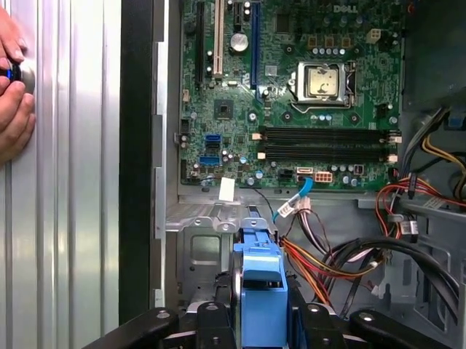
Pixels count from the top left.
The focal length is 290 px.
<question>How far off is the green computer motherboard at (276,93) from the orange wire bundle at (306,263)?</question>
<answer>approx. 18.7 centimeters</answer>
